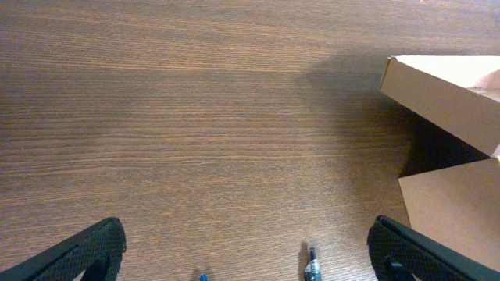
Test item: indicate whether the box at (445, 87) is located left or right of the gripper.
right

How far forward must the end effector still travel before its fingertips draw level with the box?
5.7 in

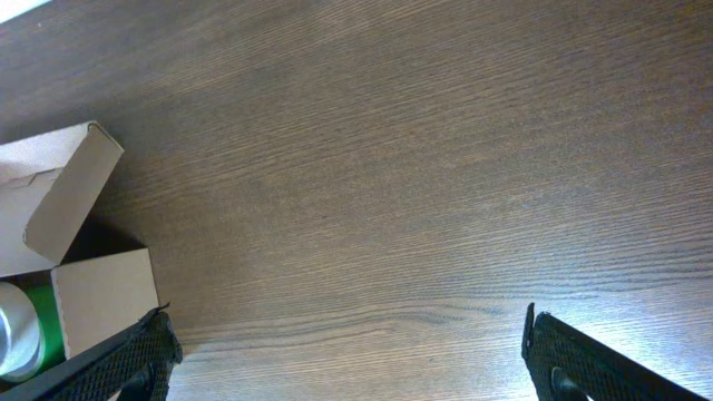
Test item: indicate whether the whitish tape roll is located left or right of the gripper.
left

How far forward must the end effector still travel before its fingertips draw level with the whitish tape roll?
7.0 in

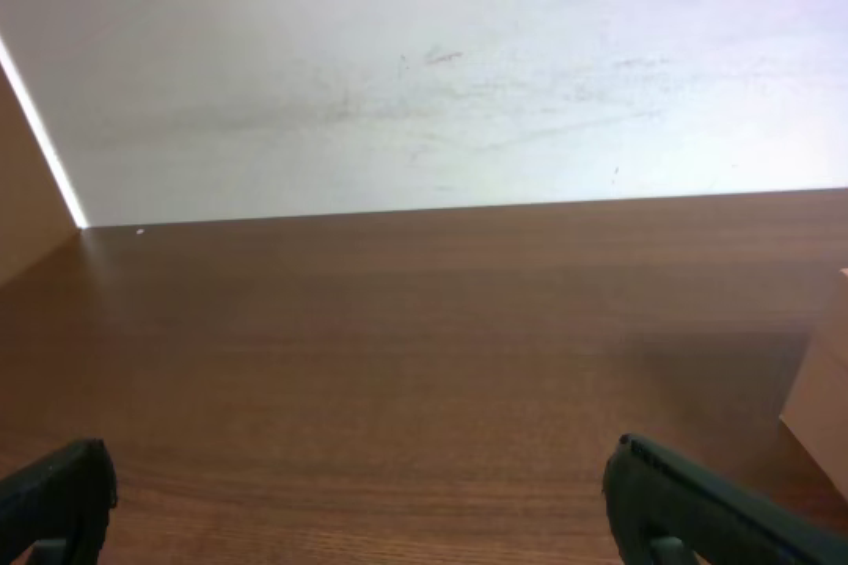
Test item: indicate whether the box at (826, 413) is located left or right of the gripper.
right

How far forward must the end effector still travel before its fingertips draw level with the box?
5.1 in

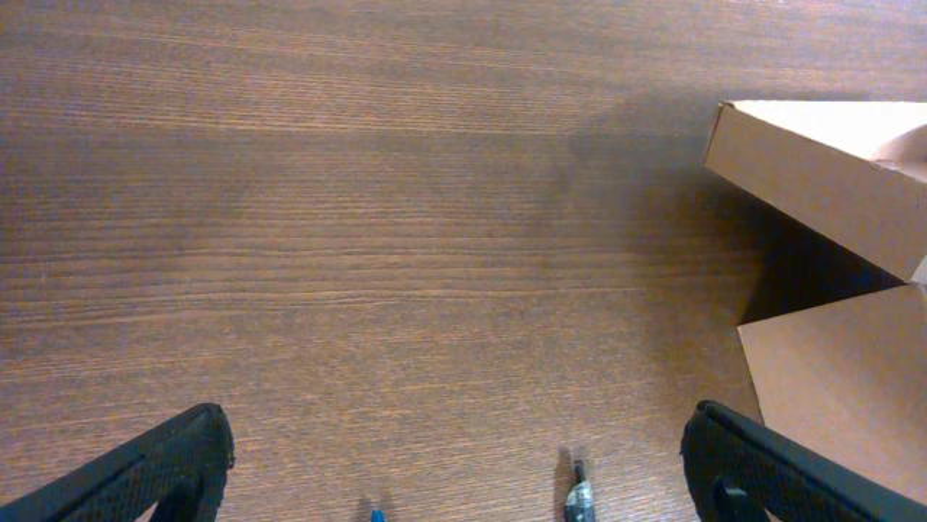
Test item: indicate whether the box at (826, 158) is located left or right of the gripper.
right

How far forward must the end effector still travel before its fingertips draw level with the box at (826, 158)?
5.8 in

